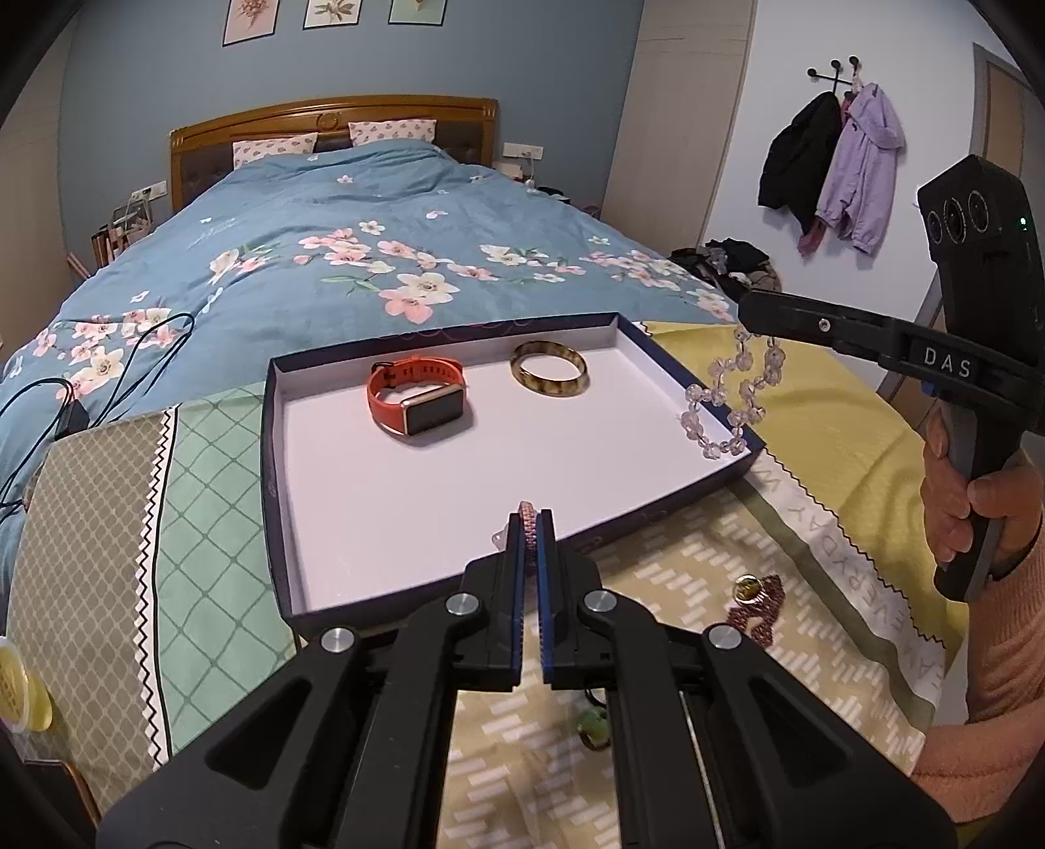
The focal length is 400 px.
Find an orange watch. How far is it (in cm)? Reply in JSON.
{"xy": [441, 405], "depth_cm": 24.5}
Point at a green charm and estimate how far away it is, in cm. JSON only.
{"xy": [593, 726], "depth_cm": 13.1}
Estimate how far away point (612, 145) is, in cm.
220.6
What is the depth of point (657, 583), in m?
0.195
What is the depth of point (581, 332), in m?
0.354
